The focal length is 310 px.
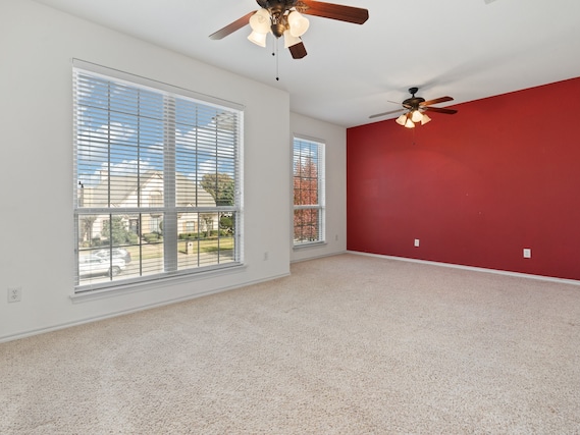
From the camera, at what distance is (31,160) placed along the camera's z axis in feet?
8.40

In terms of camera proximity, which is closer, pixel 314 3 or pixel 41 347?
pixel 314 3

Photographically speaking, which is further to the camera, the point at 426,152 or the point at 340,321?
the point at 426,152

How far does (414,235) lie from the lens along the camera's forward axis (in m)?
5.55

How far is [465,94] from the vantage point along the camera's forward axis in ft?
14.8

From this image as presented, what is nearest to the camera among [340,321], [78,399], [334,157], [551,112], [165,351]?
[78,399]

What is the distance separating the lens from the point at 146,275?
3244 mm

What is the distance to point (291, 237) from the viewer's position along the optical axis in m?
5.68

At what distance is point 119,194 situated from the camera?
10.0ft

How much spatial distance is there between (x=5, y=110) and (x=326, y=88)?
342 cm

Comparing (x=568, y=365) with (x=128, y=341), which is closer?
(x=568, y=365)

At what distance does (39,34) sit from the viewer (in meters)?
2.59

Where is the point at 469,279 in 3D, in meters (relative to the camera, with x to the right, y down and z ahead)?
(2.49, 0.86, 4.26)

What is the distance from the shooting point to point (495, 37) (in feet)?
9.60

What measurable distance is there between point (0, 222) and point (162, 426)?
2086mm

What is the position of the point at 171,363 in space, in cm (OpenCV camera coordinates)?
(-79, 97, 210)

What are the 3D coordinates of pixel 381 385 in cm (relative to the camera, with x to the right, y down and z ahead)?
(54, 98, 181)

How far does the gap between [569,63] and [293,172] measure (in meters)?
3.95

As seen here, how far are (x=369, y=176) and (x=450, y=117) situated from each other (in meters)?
1.77

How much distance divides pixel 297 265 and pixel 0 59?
168 inches

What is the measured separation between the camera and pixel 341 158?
21.5 feet

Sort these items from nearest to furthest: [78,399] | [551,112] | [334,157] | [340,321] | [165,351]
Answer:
1. [78,399]
2. [165,351]
3. [340,321]
4. [551,112]
5. [334,157]

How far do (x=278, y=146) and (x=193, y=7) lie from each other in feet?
6.74
